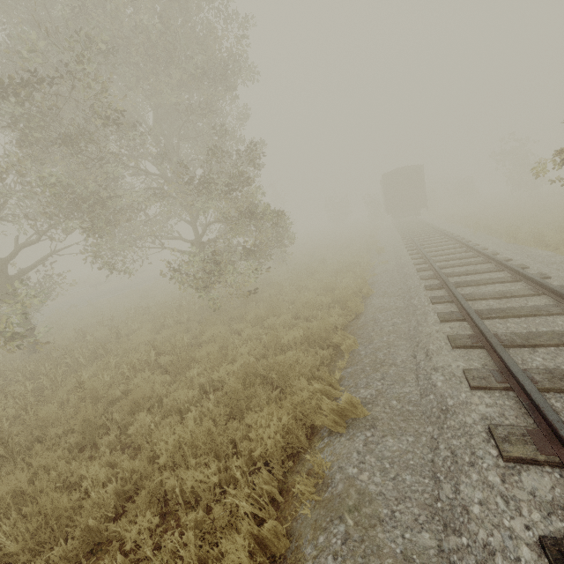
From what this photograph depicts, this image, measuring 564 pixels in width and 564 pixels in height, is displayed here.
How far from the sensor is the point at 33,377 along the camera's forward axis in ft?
25.0

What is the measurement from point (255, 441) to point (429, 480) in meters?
2.19

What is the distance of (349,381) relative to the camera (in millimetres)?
4531

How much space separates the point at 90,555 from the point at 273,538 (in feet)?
7.29

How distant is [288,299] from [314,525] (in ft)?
27.8

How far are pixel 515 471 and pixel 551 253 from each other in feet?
30.4

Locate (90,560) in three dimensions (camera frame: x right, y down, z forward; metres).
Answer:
(-2.10, 3.04, 3.09)

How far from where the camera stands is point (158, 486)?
359 centimetres

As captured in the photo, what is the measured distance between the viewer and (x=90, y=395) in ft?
19.3

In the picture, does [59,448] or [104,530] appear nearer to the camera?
[104,530]

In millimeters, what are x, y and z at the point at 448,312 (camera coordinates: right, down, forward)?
(3271, 595, 5523)

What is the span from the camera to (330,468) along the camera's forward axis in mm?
3070

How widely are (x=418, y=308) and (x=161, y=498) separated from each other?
18.6 ft

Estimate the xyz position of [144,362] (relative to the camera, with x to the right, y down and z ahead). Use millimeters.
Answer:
(-3610, 2124, 7430)

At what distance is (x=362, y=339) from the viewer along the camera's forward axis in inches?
226

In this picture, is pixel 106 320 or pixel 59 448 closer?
pixel 59 448

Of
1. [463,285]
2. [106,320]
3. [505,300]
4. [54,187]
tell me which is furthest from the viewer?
[106,320]

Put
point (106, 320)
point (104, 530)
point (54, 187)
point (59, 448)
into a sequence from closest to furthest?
point (104, 530) → point (59, 448) → point (54, 187) → point (106, 320)

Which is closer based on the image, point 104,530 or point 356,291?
point 104,530

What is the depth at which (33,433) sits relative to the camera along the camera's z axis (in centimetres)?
510

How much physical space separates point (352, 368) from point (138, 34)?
433 inches

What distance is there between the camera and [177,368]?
21.1 ft

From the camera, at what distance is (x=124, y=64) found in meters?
9.60
